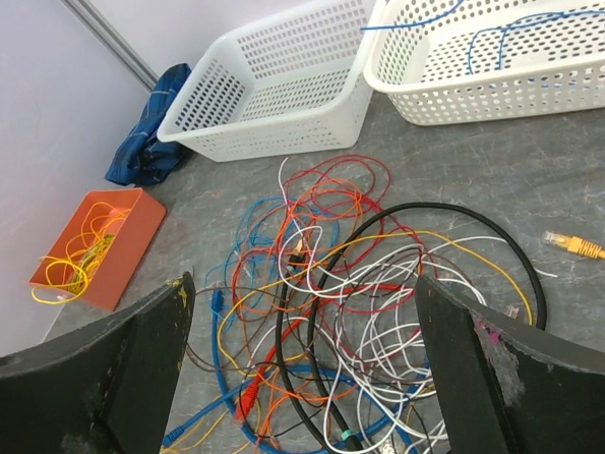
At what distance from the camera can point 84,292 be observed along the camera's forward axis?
1.895ft

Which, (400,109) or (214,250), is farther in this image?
(214,250)

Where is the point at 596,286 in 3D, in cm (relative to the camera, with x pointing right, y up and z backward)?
(24.3, -4.9, -32.0)

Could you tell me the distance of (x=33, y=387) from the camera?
63 mm

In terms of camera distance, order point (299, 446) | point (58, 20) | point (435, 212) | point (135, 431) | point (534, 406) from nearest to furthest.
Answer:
point (534, 406) → point (135, 431) → point (299, 446) → point (435, 212) → point (58, 20)

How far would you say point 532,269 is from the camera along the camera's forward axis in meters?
0.35

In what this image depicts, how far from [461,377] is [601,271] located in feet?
0.99

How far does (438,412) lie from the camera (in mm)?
323

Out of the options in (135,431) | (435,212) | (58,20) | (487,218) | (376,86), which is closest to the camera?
(135,431)

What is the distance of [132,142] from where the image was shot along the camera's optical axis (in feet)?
2.40

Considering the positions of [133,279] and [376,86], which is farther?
[133,279]

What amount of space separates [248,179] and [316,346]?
31.6cm

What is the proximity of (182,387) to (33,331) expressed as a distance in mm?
441

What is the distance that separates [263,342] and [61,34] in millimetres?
726

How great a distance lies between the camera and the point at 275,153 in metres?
0.61

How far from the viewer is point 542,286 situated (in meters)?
0.34

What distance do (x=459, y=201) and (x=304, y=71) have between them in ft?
1.35

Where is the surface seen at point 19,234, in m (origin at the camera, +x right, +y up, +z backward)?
(-0.507, -0.014, -0.715)

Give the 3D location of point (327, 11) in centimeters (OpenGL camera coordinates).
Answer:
(4.0, 33.6, -61.9)

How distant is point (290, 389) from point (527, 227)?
0.28 m

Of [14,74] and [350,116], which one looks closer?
[350,116]

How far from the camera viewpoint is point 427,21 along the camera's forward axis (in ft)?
1.88

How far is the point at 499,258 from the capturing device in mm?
371
